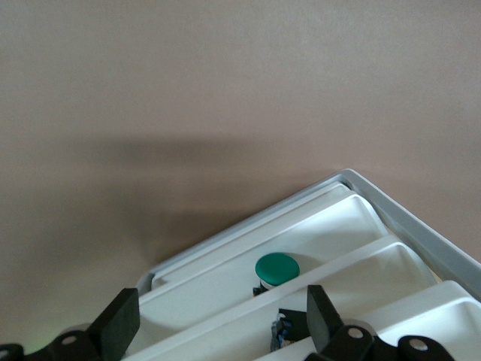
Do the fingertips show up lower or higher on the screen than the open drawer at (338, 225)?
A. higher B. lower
B.
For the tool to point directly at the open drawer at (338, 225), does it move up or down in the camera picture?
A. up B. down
A.
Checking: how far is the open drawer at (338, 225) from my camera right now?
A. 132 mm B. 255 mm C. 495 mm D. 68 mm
B.
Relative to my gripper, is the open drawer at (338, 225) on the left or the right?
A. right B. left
A.
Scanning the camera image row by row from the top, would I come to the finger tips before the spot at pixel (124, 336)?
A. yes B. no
A.
